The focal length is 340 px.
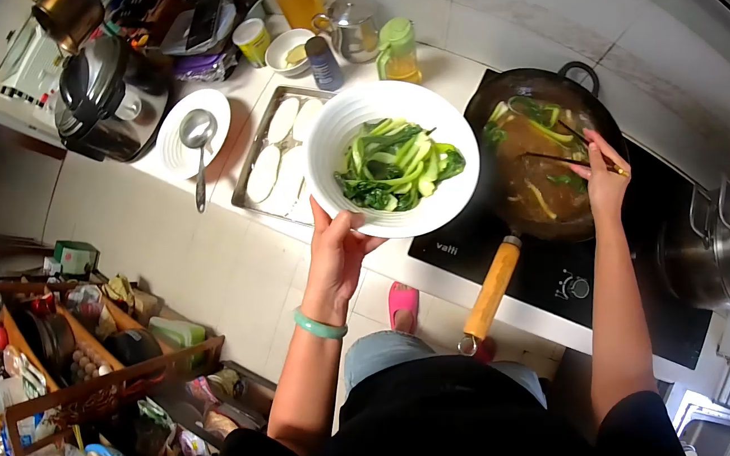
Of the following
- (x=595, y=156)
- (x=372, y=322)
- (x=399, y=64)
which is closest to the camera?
(x=595, y=156)

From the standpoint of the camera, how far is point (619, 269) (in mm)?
353

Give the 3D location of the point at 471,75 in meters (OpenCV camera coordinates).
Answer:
(0.219, -0.349, 0.689)

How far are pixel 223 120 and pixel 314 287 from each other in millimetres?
518

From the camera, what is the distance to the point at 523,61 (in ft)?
2.16

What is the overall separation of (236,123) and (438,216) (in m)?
0.57

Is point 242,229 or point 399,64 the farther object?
point 242,229

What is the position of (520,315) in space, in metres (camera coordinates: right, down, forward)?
(0.288, 0.162, 0.581)

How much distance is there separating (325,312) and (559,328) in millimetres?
465

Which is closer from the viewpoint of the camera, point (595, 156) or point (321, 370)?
point (321, 370)

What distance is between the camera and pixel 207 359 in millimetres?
1352

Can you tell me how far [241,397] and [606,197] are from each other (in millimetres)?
1431

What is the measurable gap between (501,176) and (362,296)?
3.278ft

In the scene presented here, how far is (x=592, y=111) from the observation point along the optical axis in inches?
20.29

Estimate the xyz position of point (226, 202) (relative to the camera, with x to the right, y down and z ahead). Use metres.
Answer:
(-0.298, -0.058, 0.691)

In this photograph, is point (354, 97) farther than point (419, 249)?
No

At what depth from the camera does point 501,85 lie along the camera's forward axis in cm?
54.8

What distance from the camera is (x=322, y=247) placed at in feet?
1.21

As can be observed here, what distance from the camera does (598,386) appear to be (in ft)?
1.01

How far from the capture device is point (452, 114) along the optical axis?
0.43 metres

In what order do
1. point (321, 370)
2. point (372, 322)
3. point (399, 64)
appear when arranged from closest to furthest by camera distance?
1. point (321, 370)
2. point (399, 64)
3. point (372, 322)

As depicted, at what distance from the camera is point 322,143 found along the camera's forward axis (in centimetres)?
41.4

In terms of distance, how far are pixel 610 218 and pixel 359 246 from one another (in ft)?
1.11
